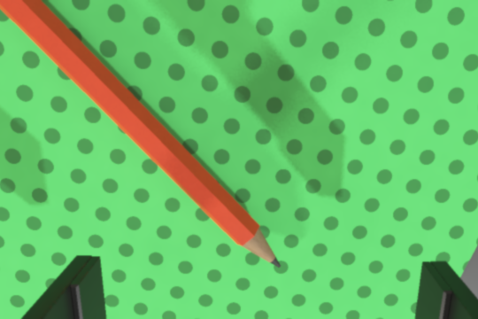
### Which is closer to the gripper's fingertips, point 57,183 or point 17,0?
point 57,183

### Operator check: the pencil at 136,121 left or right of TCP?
left

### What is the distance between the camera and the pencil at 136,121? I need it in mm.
121

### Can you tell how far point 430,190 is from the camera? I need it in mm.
138

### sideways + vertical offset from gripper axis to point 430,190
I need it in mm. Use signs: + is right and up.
(+57, +21)

